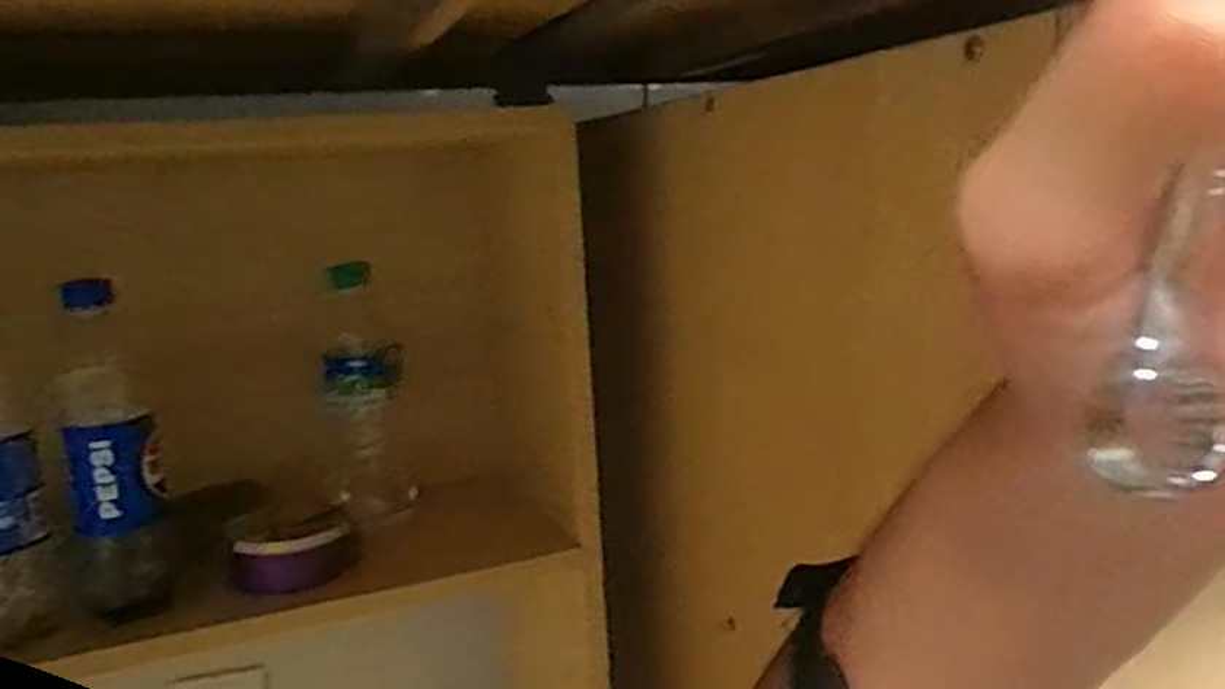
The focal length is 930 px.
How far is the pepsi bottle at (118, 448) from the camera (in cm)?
64.1
